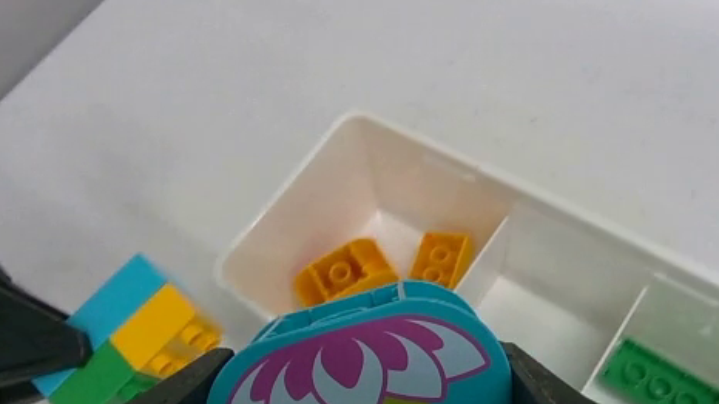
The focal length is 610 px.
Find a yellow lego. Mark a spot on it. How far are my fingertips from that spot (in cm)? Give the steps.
Where the fingertips would meet: at (364, 359), depth ~ 14.9 cm
Yellow lego: at (354, 269), depth ~ 39.9 cm
Forward = object depth - fingertip depth = 39.9 - 14.9 = 25.0 cm
Right of the fingertips ~ -1.5 cm
Down from the fingertips ~ -2.7 cm
Straight-line distance = sqrt(forward**2 + right**2 + down**2) = sqrt(25.0**2 + (-1.5)**2 + (-2.7)**2) = 25.2 cm
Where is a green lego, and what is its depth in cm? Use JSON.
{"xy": [645, 377], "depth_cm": 35.4}
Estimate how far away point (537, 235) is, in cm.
35.7
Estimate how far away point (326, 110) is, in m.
0.506
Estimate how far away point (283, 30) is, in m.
0.558
